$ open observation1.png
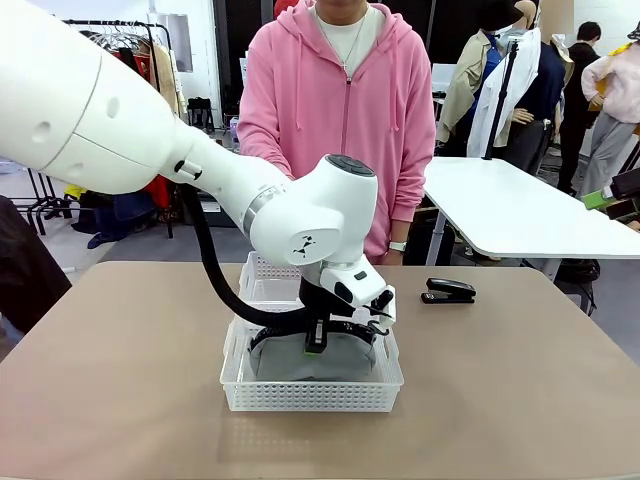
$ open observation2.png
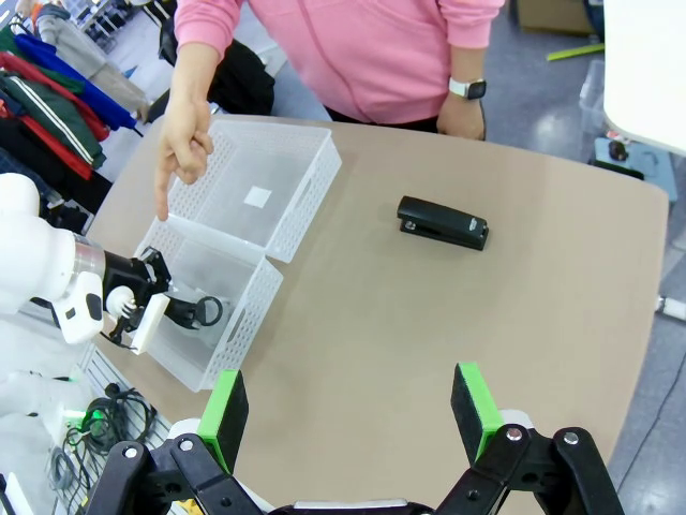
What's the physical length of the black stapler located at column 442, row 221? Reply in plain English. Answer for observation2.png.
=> Maybe 11.7 centimetres.
